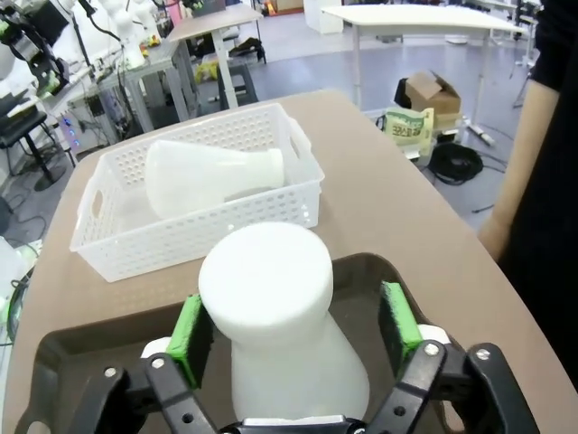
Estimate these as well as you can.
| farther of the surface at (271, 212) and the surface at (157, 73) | surface at (157, 73) |
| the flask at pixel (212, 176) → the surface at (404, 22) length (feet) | 4.7 |
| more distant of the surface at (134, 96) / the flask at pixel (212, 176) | surface at (134, 96) |
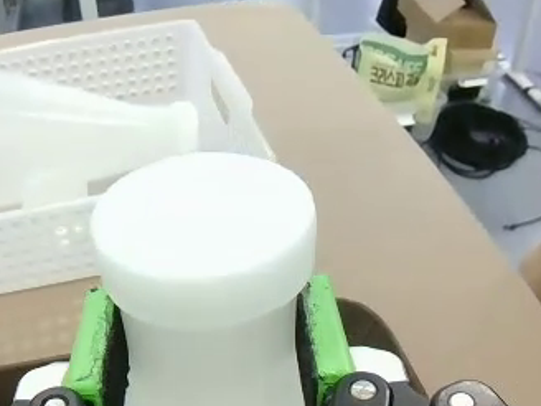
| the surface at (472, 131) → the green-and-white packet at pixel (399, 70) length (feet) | 1.3 |
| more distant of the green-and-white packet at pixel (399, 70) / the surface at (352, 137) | green-and-white packet at pixel (399, 70) |
